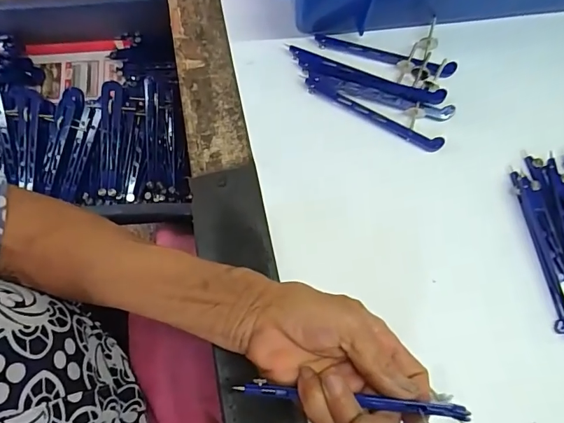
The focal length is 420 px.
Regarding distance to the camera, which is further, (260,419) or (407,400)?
(260,419)

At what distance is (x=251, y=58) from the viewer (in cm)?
35.8

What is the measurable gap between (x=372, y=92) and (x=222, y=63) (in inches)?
5.13

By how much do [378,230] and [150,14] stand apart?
39.0 cm

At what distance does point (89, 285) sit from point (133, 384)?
0.101 meters

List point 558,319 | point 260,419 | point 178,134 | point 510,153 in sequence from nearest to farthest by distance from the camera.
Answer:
point 260,419, point 558,319, point 510,153, point 178,134

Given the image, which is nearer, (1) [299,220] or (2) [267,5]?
(1) [299,220]

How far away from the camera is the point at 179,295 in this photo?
26.0cm

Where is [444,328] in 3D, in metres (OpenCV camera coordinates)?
(0.120, 0.086, 0.312)

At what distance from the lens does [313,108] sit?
346mm

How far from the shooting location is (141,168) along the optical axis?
458 millimetres

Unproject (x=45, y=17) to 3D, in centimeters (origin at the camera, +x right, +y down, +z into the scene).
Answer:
(-29.0, -23.7, 51.7)

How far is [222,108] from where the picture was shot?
1.139 feet

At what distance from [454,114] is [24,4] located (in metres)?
0.499

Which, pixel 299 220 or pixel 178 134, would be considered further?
pixel 178 134

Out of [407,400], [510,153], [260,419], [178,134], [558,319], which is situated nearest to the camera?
[407,400]

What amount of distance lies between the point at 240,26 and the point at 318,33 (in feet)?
0.223

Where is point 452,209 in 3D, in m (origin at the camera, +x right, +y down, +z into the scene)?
(0.133, -0.001, 0.330)

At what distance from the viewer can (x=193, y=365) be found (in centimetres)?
33.9

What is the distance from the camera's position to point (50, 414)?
0.771 feet

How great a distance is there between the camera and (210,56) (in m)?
0.364

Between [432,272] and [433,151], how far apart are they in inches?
3.79

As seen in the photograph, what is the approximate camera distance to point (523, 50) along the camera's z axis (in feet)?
1.208
